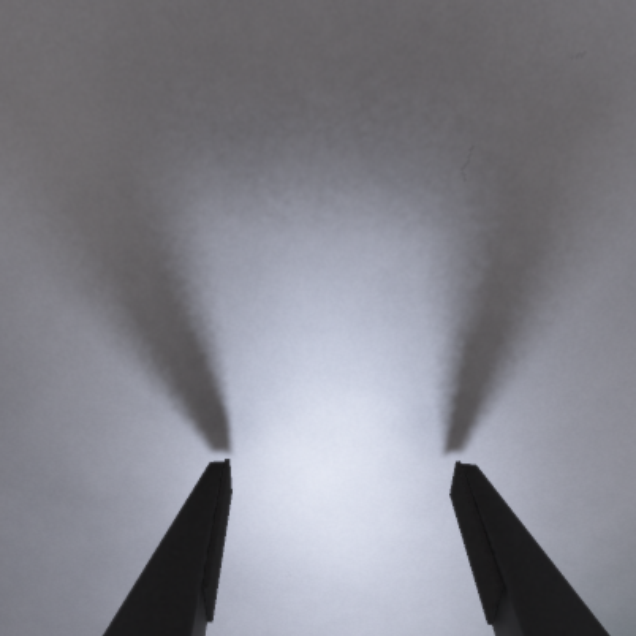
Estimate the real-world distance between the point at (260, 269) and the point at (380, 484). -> 68 millimetres.
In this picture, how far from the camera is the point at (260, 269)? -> 124 millimetres.
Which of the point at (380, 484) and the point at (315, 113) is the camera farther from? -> The point at (380, 484).
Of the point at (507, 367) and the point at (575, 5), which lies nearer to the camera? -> The point at (575, 5).
